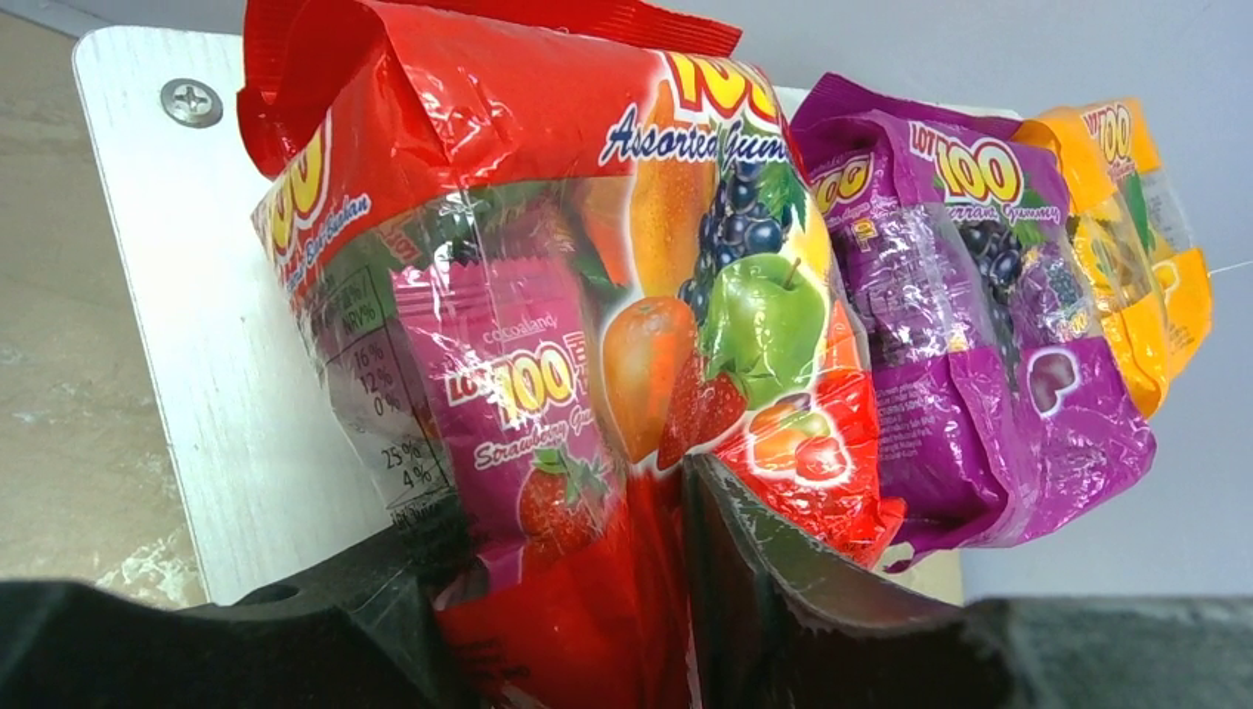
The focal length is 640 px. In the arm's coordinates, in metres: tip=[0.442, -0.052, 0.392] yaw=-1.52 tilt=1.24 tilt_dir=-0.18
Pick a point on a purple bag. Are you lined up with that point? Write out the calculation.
Purple bag: pixel (1015, 442)
Going straight down, the gripper lands at: (602, 467)
Gap right in the image ≈ 0.138 m
Gap up in the image ≈ 0.016 m
Image right, in the arm's axes = (cos(yaw), sin(yaw)) = (cos(-1.52), sin(-1.52)) = (0.051, -0.999)
Image up, in the arm's axes = (-sin(yaw), cos(yaw)) = (0.999, 0.051)
Move = gap right * image right + gap up * image up = 0.138 * (0.051, -0.999) + 0.016 * (0.999, 0.051) = (0.023, -0.137) m
Target = tip + move = (0.442, -0.052) + (0.023, -0.137) = (0.465, -0.189) m
Distance to move = sqrt(0.023^2 + (-0.137)^2) = 0.139 m
Lined up (within 0.02 m)? 0.139 >= 0.02, so no
